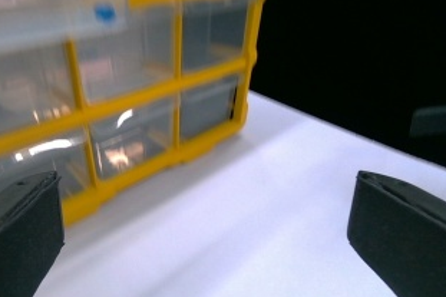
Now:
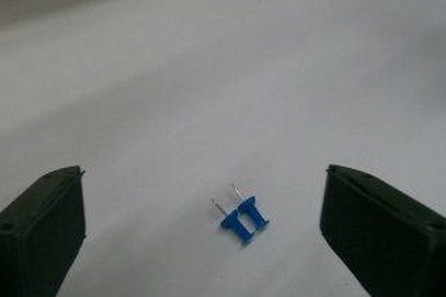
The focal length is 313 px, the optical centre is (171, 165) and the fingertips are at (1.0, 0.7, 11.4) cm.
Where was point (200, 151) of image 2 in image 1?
[249, 293]
